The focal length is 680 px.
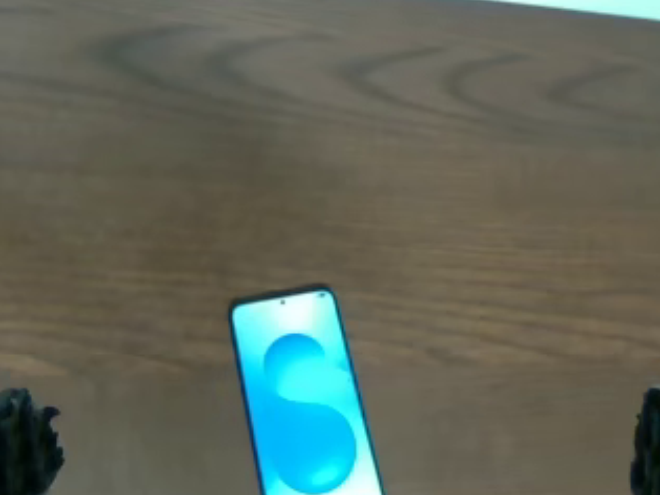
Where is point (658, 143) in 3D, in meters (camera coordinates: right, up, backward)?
(0.308, 0.097, -0.620)

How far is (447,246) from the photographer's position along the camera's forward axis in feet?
1.741

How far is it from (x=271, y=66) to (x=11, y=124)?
0.203 m

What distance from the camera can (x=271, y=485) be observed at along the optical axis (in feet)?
1.419

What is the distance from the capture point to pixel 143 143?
0.509 meters

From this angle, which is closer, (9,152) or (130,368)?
(130,368)

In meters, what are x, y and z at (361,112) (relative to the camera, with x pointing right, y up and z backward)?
(0.027, 0.113, -0.561)

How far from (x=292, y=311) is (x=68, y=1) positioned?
0.313 metres

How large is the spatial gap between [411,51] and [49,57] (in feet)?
0.988

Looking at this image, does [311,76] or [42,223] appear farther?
[311,76]

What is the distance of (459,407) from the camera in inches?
19.03

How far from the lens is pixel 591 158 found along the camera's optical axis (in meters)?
0.595

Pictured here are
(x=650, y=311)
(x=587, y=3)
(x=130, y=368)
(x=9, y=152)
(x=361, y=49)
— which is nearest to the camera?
(x=130, y=368)

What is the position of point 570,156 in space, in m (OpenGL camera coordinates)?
(0.214, 0.081, -0.592)

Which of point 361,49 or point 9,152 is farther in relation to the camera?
point 361,49

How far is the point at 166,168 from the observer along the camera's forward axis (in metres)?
0.504

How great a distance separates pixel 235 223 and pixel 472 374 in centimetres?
20.3

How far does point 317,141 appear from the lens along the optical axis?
541 millimetres

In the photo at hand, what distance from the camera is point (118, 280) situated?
46.7 centimetres

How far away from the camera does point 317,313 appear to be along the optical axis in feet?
1.566

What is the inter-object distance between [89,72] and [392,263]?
275 millimetres

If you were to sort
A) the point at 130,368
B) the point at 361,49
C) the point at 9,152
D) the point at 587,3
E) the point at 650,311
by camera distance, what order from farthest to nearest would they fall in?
the point at 587,3 → the point at 361,49 → the point at 650,311 → the point at 9,152 → the point at 130,368
